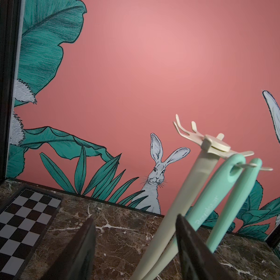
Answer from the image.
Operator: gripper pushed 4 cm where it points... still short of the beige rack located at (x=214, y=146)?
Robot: yes
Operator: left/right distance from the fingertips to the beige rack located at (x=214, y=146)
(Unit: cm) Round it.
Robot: right by 8
